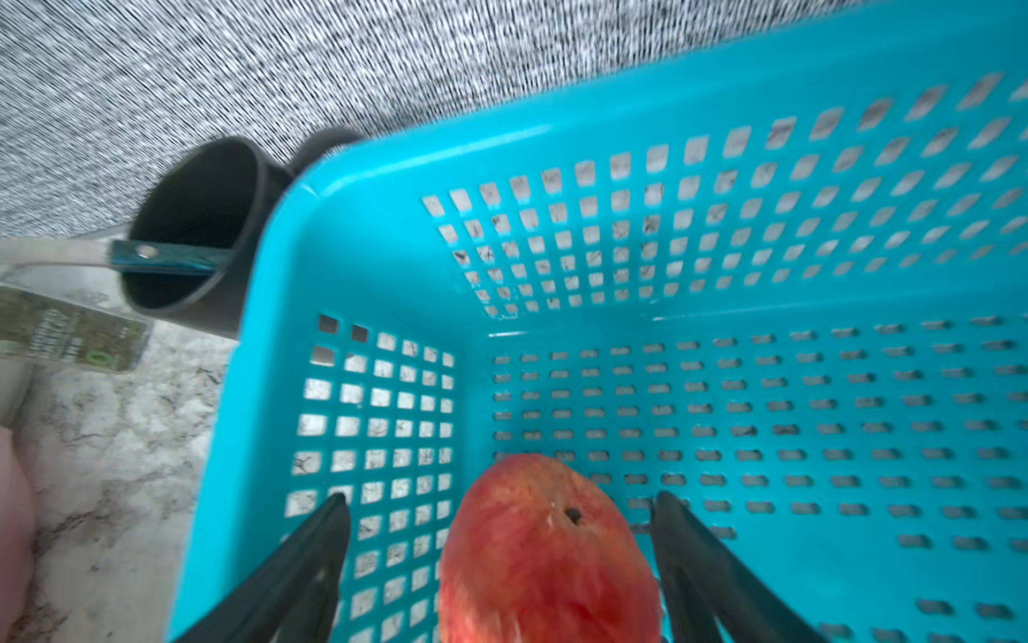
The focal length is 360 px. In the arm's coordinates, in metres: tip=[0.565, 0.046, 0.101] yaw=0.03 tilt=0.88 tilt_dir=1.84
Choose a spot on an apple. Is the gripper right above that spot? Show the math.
Apple: at (549, 550)
Going straight down, the gripper lands at: (513, 512)
Gap right in the image ≈ 0.011 m
Gap up in the image ≈ -0.008 m
Image right, in the arm's axes = (cos(yaw), sin(yaw)) = (cos(0.03), sin(0.03)) = (1.000, 0.030)
Image up, in the arm's axes = (-sin(yaw), cos(yaw)) = (-0.030, 1.000)
Move = gap right * image right + gap up * image up = 0.011 * (1.000, 0.030) + (-0.008) * (-0.030, 1.000) = (0.011, -0.008) m
Goal = tip + move = (0.565, 0.046) + (0.011, -0.008) = (0.576, 0.038) m
Length of the move = sqrt(0.011^2 + (-0.008)^2) = 0.014 m
Lined up (within 0.02 m)? 0.014 < 0.02, so yes
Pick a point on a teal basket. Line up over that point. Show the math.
Teal basket: at (389, 161)
Going straight down, the gripper lands at: (513, 512)
Gap right in the image ≈ -0.029 m
Gap up in the image ≈ 0.094 m
Image right, in the arm's axes = (cos(yaw), sin(yaw)) = (cos(0.03), sin(0.03)) = (1.000, 0.030)
Image up, in the arm's axes = (-sin(yaw), cos(yaw)) = (-0.030, 1.000)
Move = gap right * image right + gap up * image up = -0.029 * (1.000, 0.030) + 0.094 * (-0.030, 1.000) = (-0.032, 0.093) m
Goal = tip + move = (0.565, 0.046) + (-0.032, 0.093) = (0.533, 0.139) m
Length of the move = sqrt((-0.032)^2 + 0.093^2) = 0.098 m
Lined up already (within 0.02 m)? 0.098 >= 0.02, so no
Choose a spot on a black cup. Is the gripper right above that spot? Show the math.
Black cup: at (206, 224)
Going straight down, the gripper lands at: (513, 512)
Gap right in the image ≈ -0.157 m
Gap up in the image ≈ 0.116 m
Image right, in the arm's axes = (cos(yaw), sin(yaw)) = (cos(0.03), sin(0.03)) = (1.000, 0.030)
Image up, in the arm's axes = (-sin(yaw), cos(yaw)) = (-0.030, 1.000)
Move = gap right * image right + gap up * image up = -0.157 * (1.000, 0.030) + 0.116 * (-0.030, 1.000) = (-0.160, 0.111) m
Goal = tip + move = (0.565, 0.046) + (-0.160, 0.111) = (0.405, 0.157) m
Length of the move = sqrt((-0.160)^2 + 0.111^2) = 0.195 m
Lined up (within 0.02 m)? 0.195 >= 0.02, so no
